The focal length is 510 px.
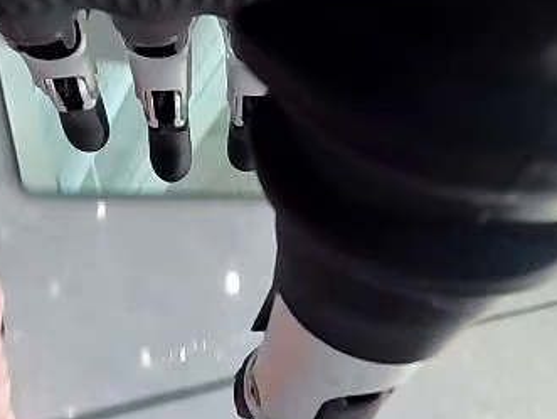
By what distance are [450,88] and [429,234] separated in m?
0.022

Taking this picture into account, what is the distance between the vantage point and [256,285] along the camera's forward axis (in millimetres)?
555

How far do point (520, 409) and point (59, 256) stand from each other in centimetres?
62.7

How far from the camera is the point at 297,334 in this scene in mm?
98

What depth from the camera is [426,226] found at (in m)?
0.073

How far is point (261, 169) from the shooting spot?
0.265 feet

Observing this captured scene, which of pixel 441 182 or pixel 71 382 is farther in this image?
pixel 71 382

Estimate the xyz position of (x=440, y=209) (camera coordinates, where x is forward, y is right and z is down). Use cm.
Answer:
(7.1, 2.2, 0.0)

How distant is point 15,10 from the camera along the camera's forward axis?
0.287 ft

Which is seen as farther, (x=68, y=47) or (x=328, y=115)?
(x=68, y=47)

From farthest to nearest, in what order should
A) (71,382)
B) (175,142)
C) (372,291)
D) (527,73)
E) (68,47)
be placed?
1. (71,382)
2. (175,142)
3. (68,47)
4. (372,291)
5. (527,73)

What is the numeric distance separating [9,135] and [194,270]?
8.61 inches

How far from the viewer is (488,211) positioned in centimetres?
7.0

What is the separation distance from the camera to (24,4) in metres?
0.085

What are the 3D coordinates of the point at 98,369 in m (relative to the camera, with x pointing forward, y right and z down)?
(0.401, -0.148, 0.132)

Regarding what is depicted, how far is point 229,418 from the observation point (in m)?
0.450

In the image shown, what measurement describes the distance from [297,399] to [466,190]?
7.2 cm
